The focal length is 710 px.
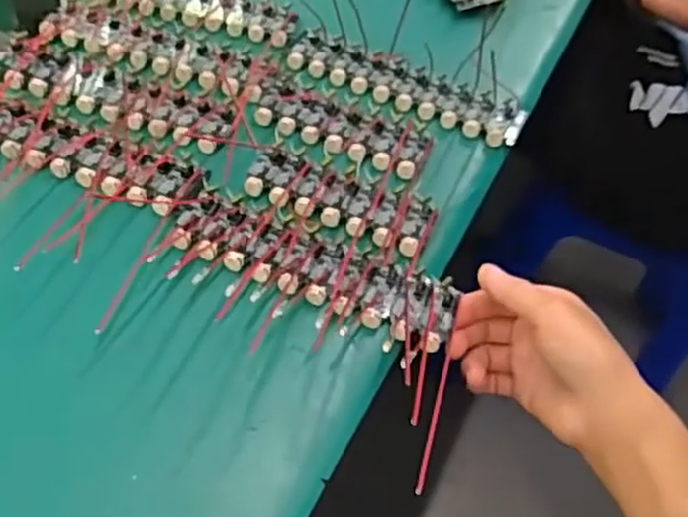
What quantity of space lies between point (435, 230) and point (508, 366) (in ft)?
0.29

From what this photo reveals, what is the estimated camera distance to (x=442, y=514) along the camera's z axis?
42.98 inches

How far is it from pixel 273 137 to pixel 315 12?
143 millimetres

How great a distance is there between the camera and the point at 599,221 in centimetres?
91.2

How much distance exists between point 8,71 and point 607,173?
650 mm

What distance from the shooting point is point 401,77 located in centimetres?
51.0

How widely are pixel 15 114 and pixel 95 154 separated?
0.06 meters

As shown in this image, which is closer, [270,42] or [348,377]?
[348,377]

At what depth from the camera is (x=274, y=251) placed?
387mm

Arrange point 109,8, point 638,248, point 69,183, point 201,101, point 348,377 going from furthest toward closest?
1. point 638,248
2. point 109,8
3. point 201,101
4. point 69,183
5. point 348,377

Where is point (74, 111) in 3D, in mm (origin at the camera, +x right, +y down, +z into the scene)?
(-162, -86, 436)

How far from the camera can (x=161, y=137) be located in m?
0.43

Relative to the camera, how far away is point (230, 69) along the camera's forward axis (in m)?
0.49

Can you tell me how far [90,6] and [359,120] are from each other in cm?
20.6

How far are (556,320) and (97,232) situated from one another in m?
0.24

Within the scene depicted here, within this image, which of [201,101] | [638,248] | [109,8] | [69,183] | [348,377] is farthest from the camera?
[638,248]

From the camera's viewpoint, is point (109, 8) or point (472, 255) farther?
point (472, 255)

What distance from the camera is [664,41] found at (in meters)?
0.78

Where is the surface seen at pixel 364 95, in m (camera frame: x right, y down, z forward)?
(0.012, -0.103, 0.491)

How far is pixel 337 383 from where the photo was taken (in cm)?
35.4

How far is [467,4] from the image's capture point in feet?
1.90

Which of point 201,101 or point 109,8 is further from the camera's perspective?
point 109,8

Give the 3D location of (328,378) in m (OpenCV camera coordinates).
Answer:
(-0.008, 0.061, 0.354)
